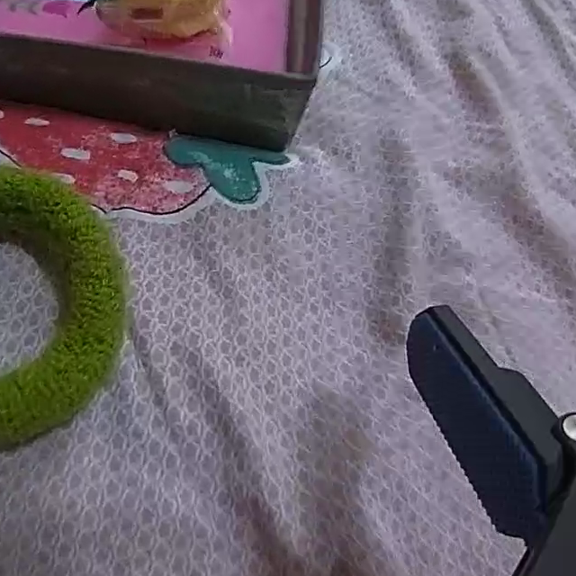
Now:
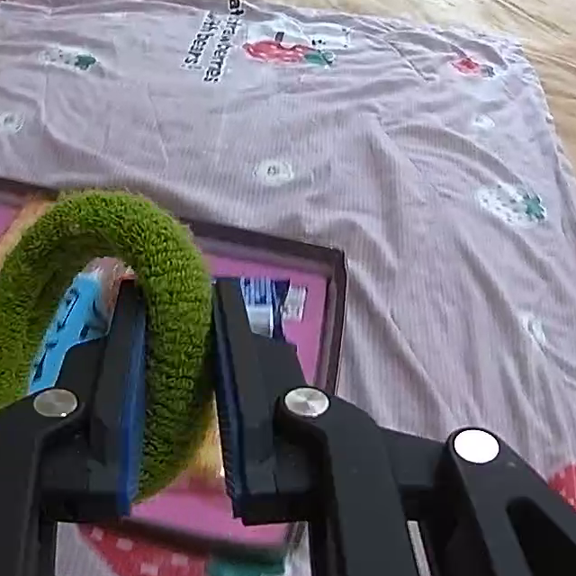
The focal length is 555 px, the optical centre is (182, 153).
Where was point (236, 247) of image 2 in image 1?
out of view
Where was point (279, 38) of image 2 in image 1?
out of view
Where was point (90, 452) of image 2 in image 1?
on the gripper
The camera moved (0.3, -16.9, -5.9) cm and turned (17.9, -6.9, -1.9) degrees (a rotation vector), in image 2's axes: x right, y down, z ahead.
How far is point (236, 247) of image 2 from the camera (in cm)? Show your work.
Same point in image 1: out of view, so can't triangulate
Depth ≈ 42.1 cm
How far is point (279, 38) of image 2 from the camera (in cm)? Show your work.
Same point in image 1: out of view, so can't triangulate
Depth ≈ 74.4 cm
